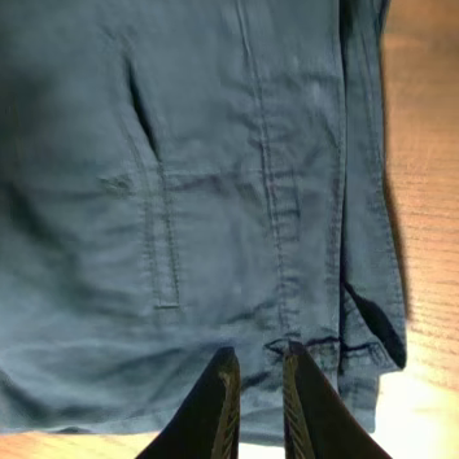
(1) Is it a move to the right to line the TCP up with the fabric near (156, 121)?
Solution: nope
(2) Am I supposed to move up or down in my camera frame to point at the fabric near (156, 121)?
Solution: The gripper should go up.
(3) Along the tool's pointing axis, how far past the tip is the fabric near (156, 121)? I need it in meters.
Solution: It's 0.152 meters.
